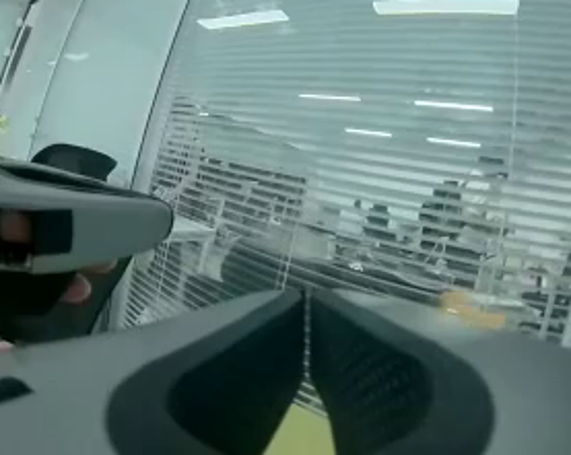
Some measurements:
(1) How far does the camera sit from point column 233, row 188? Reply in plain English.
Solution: 27.2 inches from the camera.
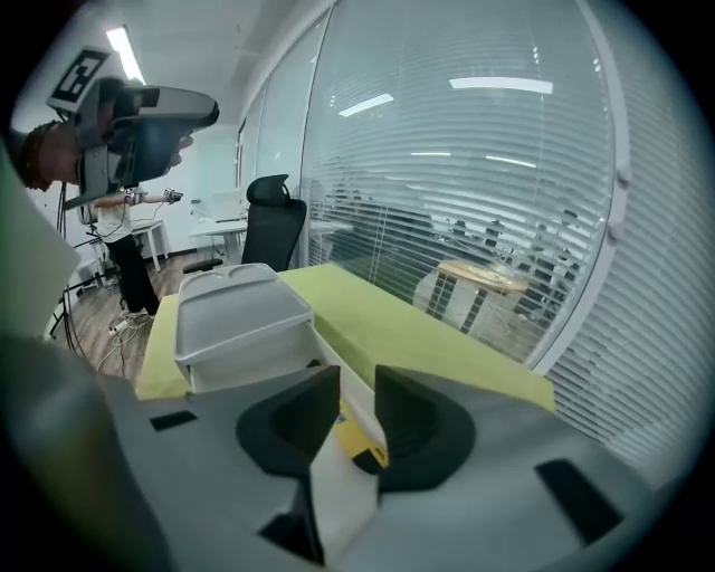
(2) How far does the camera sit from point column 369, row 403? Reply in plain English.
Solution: 6.4 inches from the camera.
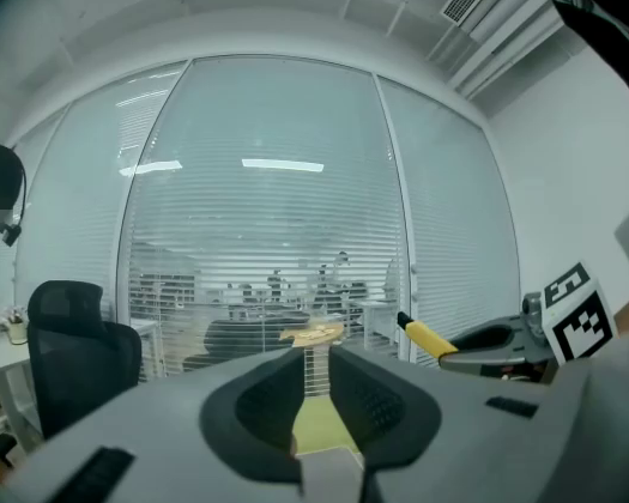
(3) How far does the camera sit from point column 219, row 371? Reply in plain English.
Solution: 2.4 inches from the camera.
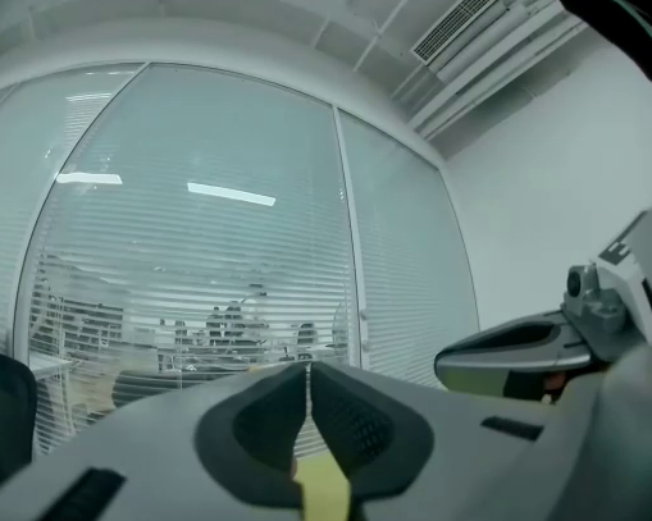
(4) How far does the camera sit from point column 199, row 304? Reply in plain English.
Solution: 16.2 inches from the camera.
